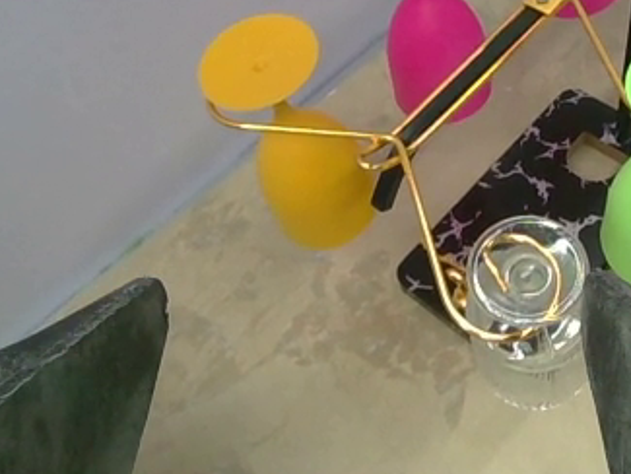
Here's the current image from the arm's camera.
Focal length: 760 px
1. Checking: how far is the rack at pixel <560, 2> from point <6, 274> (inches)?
20.8 in
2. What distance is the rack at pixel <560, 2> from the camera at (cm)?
42.5 cm
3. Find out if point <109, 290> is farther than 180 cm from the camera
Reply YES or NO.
NO
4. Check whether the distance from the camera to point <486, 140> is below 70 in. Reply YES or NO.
YES
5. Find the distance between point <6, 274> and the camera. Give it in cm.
70.5 cm
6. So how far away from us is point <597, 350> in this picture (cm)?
13.4 cm
